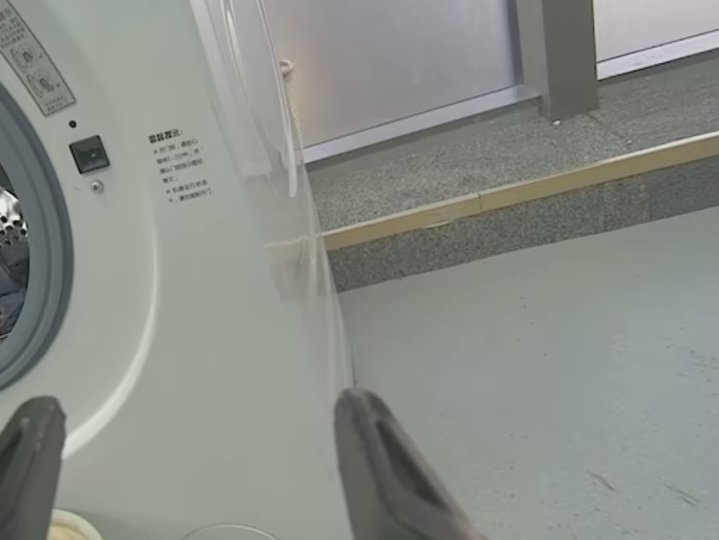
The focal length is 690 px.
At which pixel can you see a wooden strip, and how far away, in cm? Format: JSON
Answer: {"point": [709, 145], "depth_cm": 116.6}
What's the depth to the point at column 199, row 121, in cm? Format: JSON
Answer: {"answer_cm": 43.0}
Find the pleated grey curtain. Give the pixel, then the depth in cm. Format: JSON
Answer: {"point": null, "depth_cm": null}
